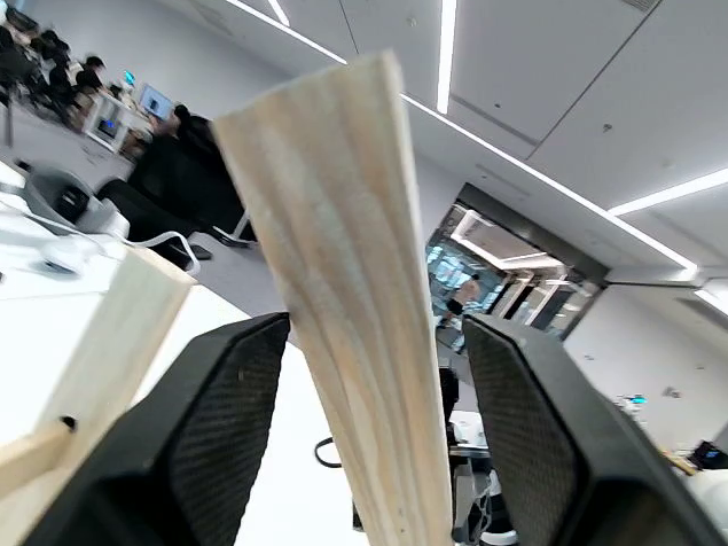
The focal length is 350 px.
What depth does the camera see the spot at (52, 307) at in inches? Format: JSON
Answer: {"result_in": 19.1}
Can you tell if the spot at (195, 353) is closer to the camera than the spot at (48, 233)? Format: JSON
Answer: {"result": true}
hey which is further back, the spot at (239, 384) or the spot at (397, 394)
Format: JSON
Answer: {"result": "spot at (397, 394)"}
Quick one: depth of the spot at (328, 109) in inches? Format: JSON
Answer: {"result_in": 3.1}
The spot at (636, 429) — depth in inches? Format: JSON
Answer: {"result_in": 2.0}
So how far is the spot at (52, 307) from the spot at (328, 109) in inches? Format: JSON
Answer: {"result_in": 23.3}
